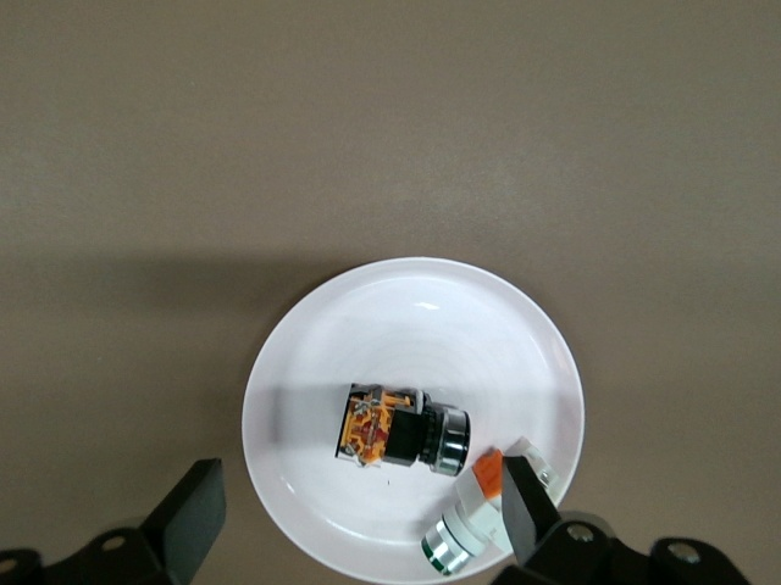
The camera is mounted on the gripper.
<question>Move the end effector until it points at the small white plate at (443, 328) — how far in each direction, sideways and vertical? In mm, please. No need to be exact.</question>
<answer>40 right; 29 up</answer>
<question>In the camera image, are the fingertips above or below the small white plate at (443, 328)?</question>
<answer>below</answer>
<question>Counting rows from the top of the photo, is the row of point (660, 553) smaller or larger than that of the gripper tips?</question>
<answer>larger</answer>
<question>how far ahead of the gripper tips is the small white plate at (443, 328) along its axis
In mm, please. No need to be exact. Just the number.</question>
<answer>102</answer>
